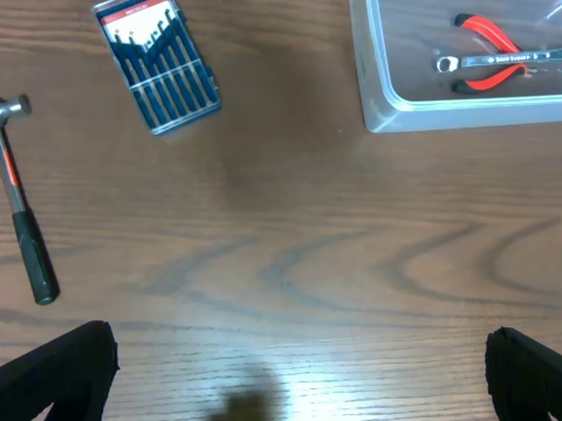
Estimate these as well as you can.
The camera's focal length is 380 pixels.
(1) If I crop the image to keep only what lies left of the gripper, will the dark rounded handle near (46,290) still be in the crop?
Solution: yes
(2) If this photo were printed on thin paper, held up to a light and viewed from the back, on which side would the dark rounded handle be: right or left?
Solution: right
